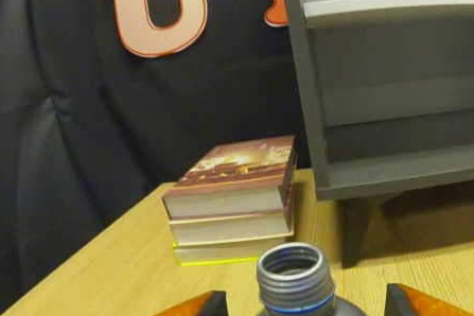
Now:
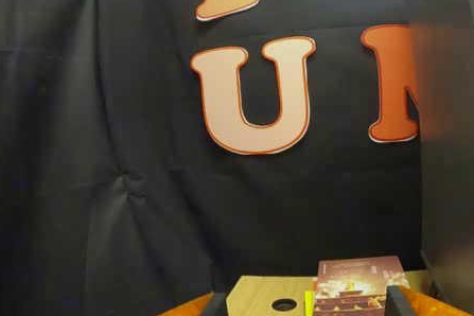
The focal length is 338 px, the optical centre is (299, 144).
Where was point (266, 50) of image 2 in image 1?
out of view
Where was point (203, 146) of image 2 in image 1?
[119, 58]
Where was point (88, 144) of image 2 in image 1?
[20, 72]
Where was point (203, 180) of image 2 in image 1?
[121, 92]
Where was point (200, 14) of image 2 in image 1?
out of view
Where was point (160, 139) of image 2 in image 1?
[83, 60]
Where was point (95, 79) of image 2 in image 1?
[27, 16]
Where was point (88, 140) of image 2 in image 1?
[20, 68]
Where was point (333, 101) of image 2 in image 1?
out of view
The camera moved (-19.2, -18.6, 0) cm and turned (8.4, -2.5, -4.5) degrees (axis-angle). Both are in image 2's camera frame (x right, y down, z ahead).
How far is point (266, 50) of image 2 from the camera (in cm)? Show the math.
Same point in image 1: out of view, so can't triangulate
Depth ≈ 81.6 cm
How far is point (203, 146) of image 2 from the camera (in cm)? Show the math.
Same point in image 1: (119, 58)
Lens distortion: too large to triangulate
Depth ≈ 88.6 cm
